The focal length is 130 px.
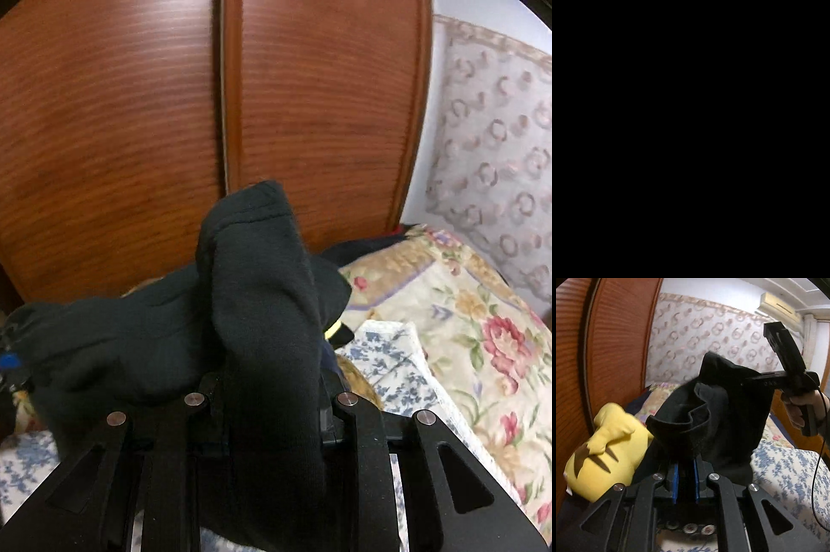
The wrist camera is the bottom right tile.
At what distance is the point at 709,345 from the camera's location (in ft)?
5.70

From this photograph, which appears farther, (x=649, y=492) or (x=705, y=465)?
(x=705, y=465)

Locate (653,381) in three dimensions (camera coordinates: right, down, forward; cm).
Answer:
(-64.8, -54.8, 202.1)

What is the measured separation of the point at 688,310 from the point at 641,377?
1363mm

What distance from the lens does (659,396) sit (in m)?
1.05

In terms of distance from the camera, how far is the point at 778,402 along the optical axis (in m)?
1.90

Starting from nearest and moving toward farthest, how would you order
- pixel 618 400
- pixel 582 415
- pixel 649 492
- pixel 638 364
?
1. pixel 649 492
2. pixel 582 415
3. pixel 618 400
4. pixel 638 364

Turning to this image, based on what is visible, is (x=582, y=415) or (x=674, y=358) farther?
(x=674, y=358)

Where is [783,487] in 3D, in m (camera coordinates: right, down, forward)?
(0.229, 0.176, 0.224)

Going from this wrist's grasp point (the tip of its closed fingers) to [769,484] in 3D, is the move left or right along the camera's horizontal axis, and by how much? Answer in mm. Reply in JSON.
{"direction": "right", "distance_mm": 190}

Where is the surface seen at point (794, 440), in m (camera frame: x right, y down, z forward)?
(1.419, 0.333, 1.360)

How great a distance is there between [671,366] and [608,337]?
1.52 m

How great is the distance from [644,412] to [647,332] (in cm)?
67.5

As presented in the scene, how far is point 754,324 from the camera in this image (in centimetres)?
150.2

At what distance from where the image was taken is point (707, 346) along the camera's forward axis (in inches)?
68.67

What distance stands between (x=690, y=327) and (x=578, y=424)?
1862mm

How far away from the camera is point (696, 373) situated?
6.423ft

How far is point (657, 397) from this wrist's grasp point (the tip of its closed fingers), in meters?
0.94

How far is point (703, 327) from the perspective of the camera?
160.0cm

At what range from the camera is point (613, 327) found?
438 mm

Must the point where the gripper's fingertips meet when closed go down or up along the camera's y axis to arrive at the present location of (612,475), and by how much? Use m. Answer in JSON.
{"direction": "down", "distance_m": 0.119}

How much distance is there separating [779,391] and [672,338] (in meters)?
1.98

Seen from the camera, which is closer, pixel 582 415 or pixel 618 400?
pixel 582 415

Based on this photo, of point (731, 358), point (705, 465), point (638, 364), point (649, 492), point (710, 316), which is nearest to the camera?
point (649, 492)

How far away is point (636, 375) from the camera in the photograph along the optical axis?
0.91 meters

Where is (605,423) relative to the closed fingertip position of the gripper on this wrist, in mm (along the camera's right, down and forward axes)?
(-254, -11, 192)

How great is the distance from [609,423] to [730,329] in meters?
2.01
